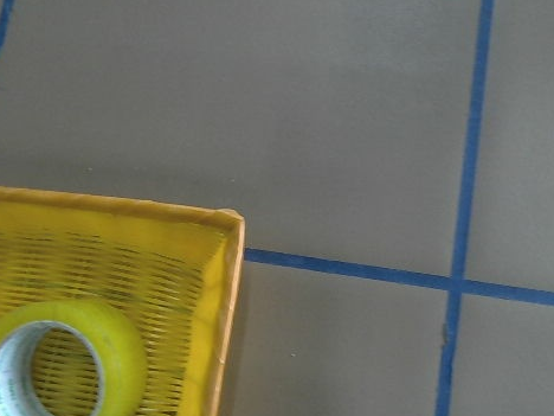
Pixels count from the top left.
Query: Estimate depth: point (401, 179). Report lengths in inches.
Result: about 16.4 inches
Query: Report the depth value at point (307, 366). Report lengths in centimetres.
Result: about 40.6 centimetres
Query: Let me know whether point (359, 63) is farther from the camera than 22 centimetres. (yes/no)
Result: yes
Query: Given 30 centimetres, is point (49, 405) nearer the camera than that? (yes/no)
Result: no
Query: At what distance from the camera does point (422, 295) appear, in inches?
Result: about 15.8 inches
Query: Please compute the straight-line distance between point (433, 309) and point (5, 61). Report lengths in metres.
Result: about 0.409 metres
